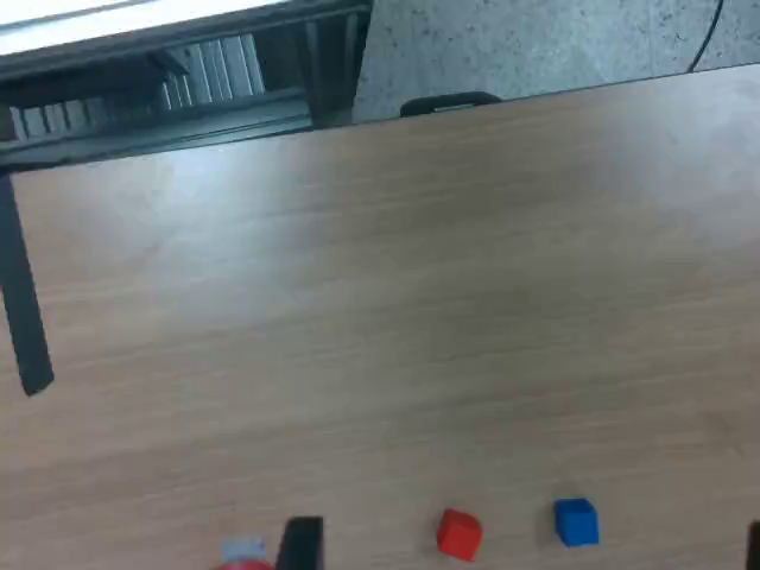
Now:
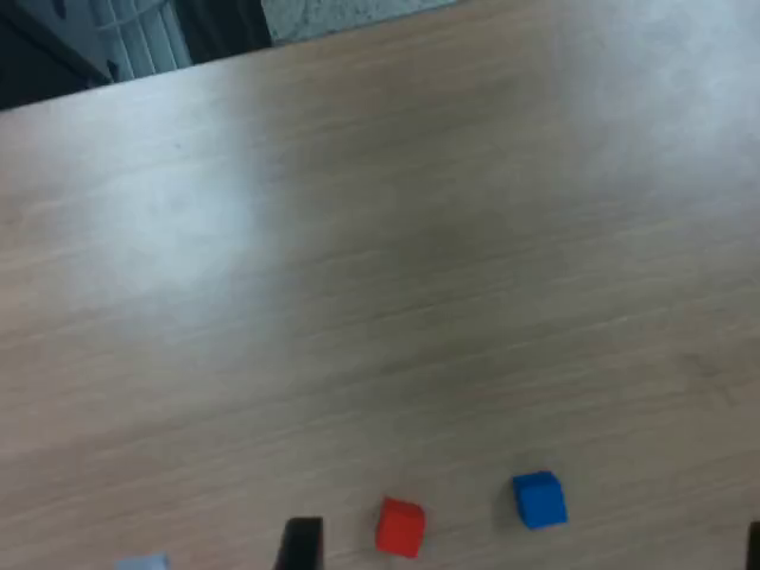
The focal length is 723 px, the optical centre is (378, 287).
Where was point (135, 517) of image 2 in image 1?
[237, 506]
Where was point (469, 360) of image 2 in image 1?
[528, 401]
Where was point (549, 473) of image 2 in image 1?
[586, 500]
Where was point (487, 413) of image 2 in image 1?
[538, 447]
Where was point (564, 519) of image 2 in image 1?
[597, 541]
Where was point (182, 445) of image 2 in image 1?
[280, 451]
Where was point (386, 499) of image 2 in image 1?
[447, 510]
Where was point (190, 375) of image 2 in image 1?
[292, 394]
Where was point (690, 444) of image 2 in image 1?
[704, 487]
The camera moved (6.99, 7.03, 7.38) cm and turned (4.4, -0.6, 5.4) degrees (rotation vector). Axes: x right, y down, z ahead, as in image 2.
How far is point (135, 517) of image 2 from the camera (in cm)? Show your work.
In image 1: (237, 506)
Lens distortion: small
Corrected for the turn = (237, 506) rotated by (-4.4, 0.6, -5.4) degrees = (265, 580)
Parallax in x = 265 − 135 = 130 px
Pixels from centre = 265 − 378 = -113 px
Depth = (focal length × move right − pixels from centre × move ahead) ÷ parallax = (723 × 6.99 − (-113) × 7.38) ÷ 130 = (5053.77 − (-833.94)) ÷ 130 = 5887.71 ÷ 130 = 45.3 cm
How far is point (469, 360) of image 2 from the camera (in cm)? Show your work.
In image 1: (528, 401)
Lens distortion: small
Corrected for the turn = (528, 401) rotated by (-4.4, 0.6, -5.4) degrees = (551, 444)
Parallax in y = 444 − 360 = 84 px
Pixels from centre = 444 − 287 = 157 px
Depth = (focal length × move down − pixels from centre × move ahead) ÷ parallax = (723 × 7.03 − 157 × 7.38) ÷ 84 = (5082.69 − 1158.66) ÷ 84 = 3924.03 ÷ 84 = 46.7 cm
